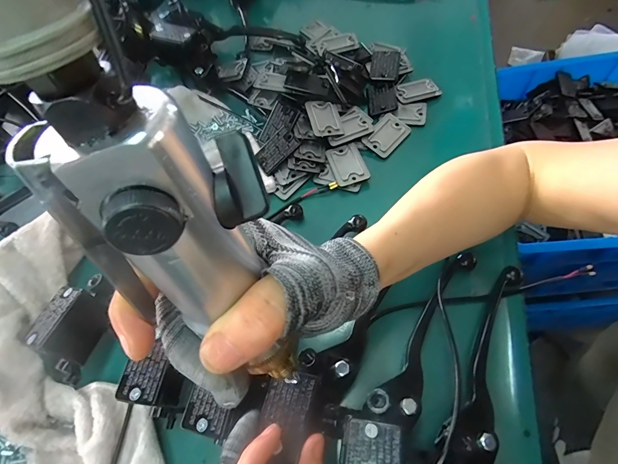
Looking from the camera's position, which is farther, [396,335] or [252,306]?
[396,335]

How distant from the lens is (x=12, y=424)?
0.285 m

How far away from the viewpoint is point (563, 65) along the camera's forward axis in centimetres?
67.4

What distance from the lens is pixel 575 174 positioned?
24.1 centimetres

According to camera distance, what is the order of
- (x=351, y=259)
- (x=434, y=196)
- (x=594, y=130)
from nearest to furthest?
1. (x=351, y=259)
2. (x=434, y=196)
3. (x=594, y=130)

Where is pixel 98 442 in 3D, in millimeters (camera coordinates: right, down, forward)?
(-164, 164, 274)

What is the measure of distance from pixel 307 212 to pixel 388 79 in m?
0.202

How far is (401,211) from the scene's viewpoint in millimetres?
230

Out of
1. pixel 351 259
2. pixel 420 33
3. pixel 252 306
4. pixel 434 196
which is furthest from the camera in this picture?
pixel 420 33

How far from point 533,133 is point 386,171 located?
409 mm

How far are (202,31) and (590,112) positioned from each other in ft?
2.281

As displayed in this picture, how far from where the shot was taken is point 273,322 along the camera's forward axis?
0.397 ft

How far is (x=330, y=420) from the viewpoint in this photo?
240 mm

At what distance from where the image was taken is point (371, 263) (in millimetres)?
188

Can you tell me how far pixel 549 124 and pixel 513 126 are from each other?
0.061 metres

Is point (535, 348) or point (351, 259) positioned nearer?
point (351, 259)

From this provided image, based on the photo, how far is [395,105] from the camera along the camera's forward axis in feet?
1.379

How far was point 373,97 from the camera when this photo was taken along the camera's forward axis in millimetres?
437

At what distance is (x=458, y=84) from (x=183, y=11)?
1.287 ft

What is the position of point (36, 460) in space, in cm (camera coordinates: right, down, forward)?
(-22.4, 18.7, 28.8)

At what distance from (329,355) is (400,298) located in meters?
0.086

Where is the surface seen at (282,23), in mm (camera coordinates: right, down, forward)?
(-49, -377, 639)

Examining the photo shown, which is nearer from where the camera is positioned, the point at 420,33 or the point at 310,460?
the point at 310,460
